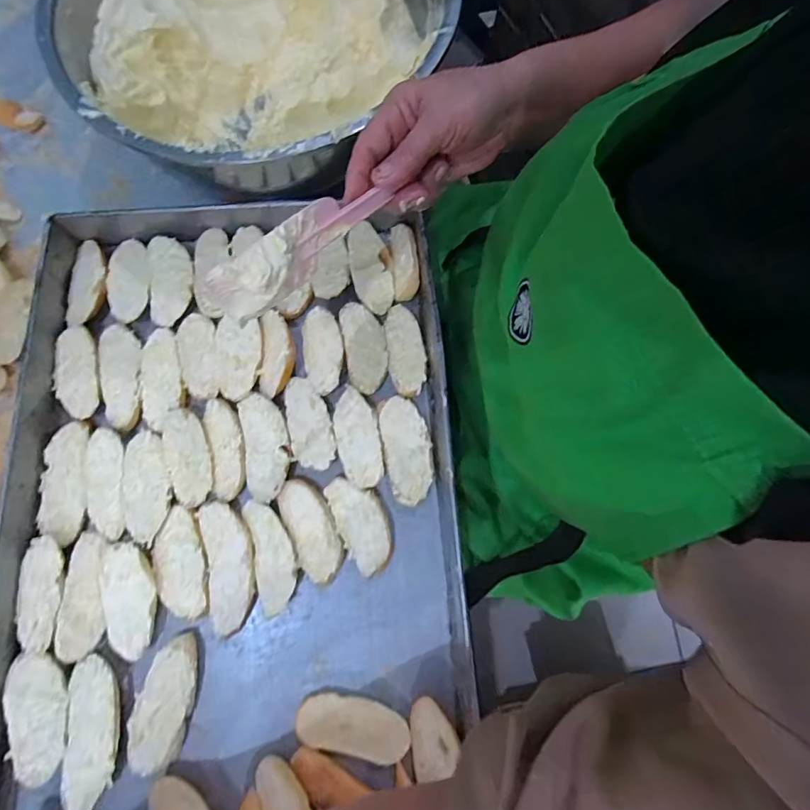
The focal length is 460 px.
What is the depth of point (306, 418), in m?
0.407
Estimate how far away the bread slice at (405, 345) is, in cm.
43.5
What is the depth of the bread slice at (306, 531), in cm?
39.7
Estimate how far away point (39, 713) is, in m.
0.343
